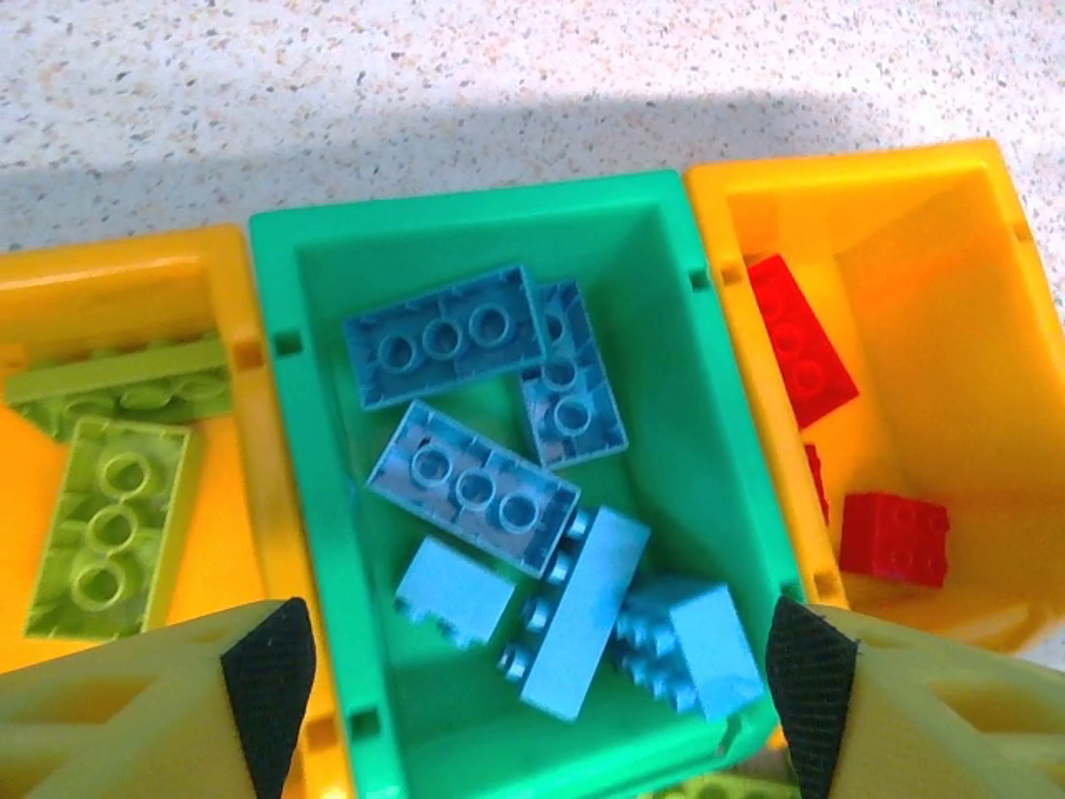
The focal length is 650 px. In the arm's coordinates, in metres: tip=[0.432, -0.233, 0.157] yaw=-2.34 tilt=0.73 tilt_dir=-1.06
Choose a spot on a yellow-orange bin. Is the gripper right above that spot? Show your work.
Yellow-orange bin: pixel (117, 268)
Spot straight below the gripper: (456, 588)
Gap right in the picture ≈ -0.088 m
Gap up in the picture ≈ 0.076 m
Picture right, in the arm's axes = (cos(yaw), sin(yaw)) = (cos(-2.34), sin(-2.34)) = (-0.696, -0.718)
Picture up, in the arm's axes = (-sin(yaw), cos(yaw)) = (0.718, -0.696)
Move = gap right · picture right + gap up · picture up = -0.088 · (-0.696, -0.718) + 0.076 · (0.718, -0.696) = (0.116, 0.010) m
New position = tip + move = (0.432, -0.233) + (0.116, 0.010) = (0.548, -0.223) m
Length of the move = √(0.116² + 0.010²) = 0.116 m
Lined up (within 0.02 m)? 0.116 ≥ 0.02, so no
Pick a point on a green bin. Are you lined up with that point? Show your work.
Green bin: pixel (330, 500)
Spot straight below the gripper: (456, 588)
Gap right in the picture ≈ -0.035 m
Gap up in the picture ≈ 0.023 m
Picture right, in the arm's axes = (cos(yaw), sin(yaw)) = (cos(-2.34), sin(-2.34)) = (-0.696, -0.718)
Picture up, in the arm's axes = (-sin(yaw), cos(yaw)) = (0.718, -0.696)
Move = gap right · picture right + gap up · picture up = -0.035 · (-0.696, -0.718) + 0.023 · (0.718, -0.696) = (0.041, 0.009) m
New position = tip + move = (0.432, -0.233) + (0.041, 0.009) = (0.473, -0.224) m
Length of the move = √(0.041² + 0.009²) = 0.042 m
Lined up (within 0.02 m)? 0.042 ≥ 0.02, so no
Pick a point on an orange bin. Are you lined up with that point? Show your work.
Orange bin: pixel (949, 302)
Spot straight below the gripper: (456, 588)
Gap right in the picture ≈ 0.176 m
Gap up in the picture ≈ 0.100 m
Picture right, in the arm's axes = (cos(yaw), sin(yaw)) = (cos(-2.34), sin(-2.34)) = (-0.696, -0.718)
Picture up, in the arm's axes = (-sin(yaw), cos(yaw)) = (0.718, -0.696)
Move = gap right · picture right + gap up · picture up = 0.176 · (-0.696, -0.718) + 0.100 · (0.718, -0.696) = (-0.051, -0.196) m
New position = tip + move = (0.432, -0.233) + (-0.051, -0.196) = (0.381, -0.429) m
Length of the move = √((-0.051)² + (-0.196)²) = 0.203 m
Lined up (within 0.02 m)? 0.203 ≥ 0.02, so no
